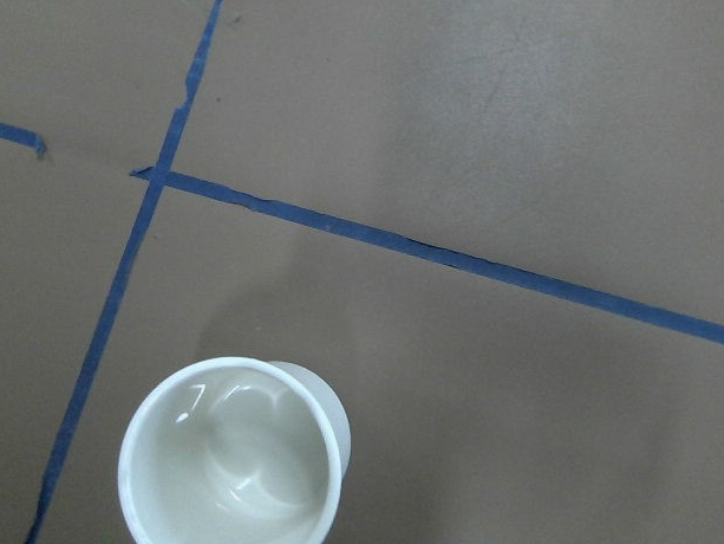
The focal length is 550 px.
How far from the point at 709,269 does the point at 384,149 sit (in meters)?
0.20

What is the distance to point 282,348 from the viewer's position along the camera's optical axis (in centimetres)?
31.5

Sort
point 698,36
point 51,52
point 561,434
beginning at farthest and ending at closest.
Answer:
point 51,52 → point 698,36 → point 561,434

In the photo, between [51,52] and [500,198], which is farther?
[51,52]

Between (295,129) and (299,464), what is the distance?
192mm

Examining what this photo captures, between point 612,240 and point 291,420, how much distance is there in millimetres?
205

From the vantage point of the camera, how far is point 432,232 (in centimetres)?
31.6

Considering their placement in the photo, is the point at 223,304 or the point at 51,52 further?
the point at 51,52

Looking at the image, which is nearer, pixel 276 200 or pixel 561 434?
pixel 561 434

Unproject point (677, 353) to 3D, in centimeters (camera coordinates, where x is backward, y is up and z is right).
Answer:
(-29.8, -4.5, 17.3)

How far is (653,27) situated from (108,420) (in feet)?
1.29

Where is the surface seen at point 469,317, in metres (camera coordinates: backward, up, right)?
(-0.309, -0.026, 0.061)

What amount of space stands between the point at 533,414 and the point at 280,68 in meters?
0.25

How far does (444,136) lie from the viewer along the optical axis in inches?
12.71

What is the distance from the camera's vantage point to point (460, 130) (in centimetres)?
32.2

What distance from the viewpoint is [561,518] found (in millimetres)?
292

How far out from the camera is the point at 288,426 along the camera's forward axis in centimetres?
29.5

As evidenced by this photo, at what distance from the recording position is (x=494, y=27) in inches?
12.94

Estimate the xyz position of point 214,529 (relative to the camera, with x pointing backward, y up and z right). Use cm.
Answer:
(-26.2, -12.3, -7.1)

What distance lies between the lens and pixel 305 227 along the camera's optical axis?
1.058 feet

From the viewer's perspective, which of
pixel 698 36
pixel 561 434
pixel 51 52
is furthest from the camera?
pixel 51 52

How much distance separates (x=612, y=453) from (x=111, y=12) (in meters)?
0.40

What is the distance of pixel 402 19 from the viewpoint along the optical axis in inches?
13.14
